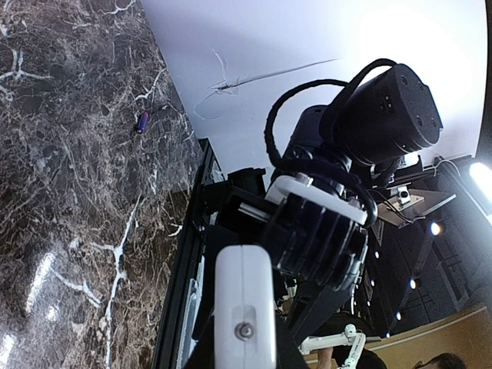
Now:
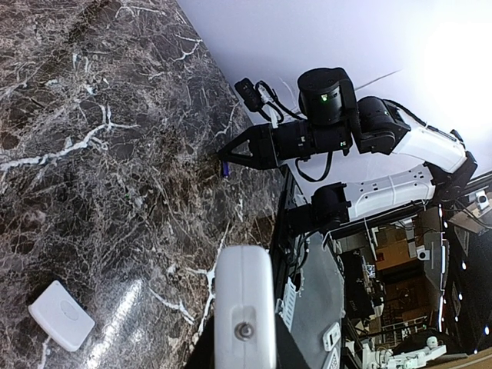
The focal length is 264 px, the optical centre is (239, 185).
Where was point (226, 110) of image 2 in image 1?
[151, 74]
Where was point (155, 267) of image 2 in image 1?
[56, 241]
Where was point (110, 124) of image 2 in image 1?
[20, 72]
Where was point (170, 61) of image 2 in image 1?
[100, 13]
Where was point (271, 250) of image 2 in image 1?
[185, 227]
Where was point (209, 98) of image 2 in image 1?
[135, 59]
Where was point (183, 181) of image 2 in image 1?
[93, 145]
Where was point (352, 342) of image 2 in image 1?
hidden
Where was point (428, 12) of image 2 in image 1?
[380, 9]
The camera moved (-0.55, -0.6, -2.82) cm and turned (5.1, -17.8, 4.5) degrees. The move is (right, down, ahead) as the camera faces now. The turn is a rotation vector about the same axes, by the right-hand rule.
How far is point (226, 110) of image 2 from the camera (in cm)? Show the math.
Match in image 1: (151, 74)
Lens distortion: too large to triangulate
Depth by eye ≈ 52.6 cm
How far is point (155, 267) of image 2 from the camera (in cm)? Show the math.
Match in image 1: (56, 241)
Lens distortion: too large to triangulate
Depth by eye ≈ 25.4 cm
